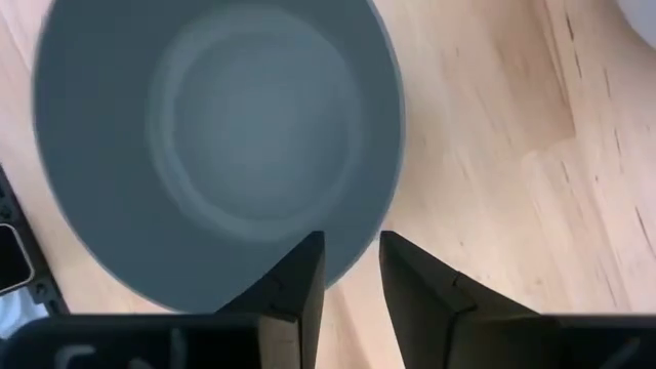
Q: I'm aiming for the light grey bowl located at column 219, row 104: left or right from here?
A: Left
Q: Given the gripper's current pointing direction, how far ahead of the fingertips is the light grey bowl located at column 219, row 104 in millimeters?
A: Roughly 95 millimeters
